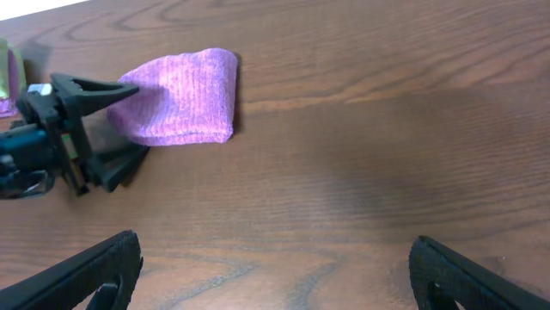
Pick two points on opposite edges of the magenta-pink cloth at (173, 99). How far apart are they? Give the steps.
Physical size: about 12.0 cm
Edges: (171, 55), (175, 144)
Apparent size = sqrt((175 - 171)^2 + (144 - 55)^2) = 89 px
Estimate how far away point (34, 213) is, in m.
0.362
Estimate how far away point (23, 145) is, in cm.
25.3
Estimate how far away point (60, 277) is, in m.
0.065
